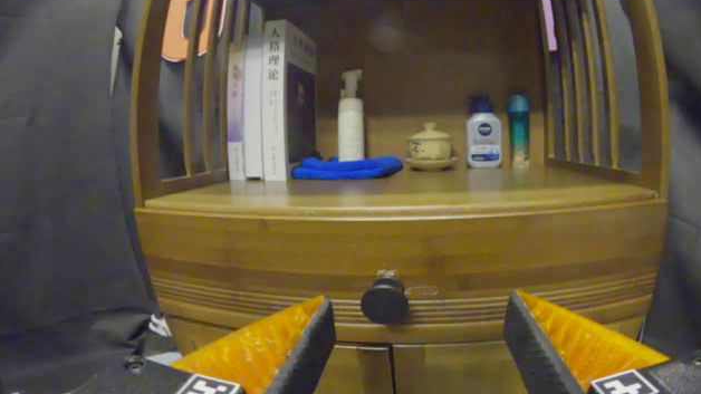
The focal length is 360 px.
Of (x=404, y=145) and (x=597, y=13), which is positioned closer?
(x=597, y=13)

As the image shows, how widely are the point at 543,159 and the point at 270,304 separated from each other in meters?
0.537

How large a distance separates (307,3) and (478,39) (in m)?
0.343

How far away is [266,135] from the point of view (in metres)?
0.512

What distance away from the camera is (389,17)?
591 mm

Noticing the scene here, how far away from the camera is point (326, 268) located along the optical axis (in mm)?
315

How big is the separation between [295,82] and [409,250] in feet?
1.235

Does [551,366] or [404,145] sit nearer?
[551,366]

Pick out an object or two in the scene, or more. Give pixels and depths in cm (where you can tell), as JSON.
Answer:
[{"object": "folded blue cloth", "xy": [346, 169], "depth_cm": 51.8}, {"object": "small lidded pot", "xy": [431, 143], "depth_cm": 55.0}, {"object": "countertop", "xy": [477, 189]}, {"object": "white pump bottle", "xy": [351, 121], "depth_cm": 59.7}, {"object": "round dark knob", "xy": [385, 301], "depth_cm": 27.1}]

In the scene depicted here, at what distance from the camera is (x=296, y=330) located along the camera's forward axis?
0.422 feet

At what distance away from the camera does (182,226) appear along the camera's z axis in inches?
13.24

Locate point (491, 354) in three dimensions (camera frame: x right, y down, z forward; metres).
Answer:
(0.128, 0.182, 0.301)

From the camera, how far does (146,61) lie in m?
0.327

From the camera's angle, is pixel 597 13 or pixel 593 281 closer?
pixel 593 281

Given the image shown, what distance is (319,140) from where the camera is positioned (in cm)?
66.1

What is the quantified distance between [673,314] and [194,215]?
1.044m

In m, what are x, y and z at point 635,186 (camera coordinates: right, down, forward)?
(0.296, -0.003, 0.291)

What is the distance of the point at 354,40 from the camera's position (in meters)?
0.612
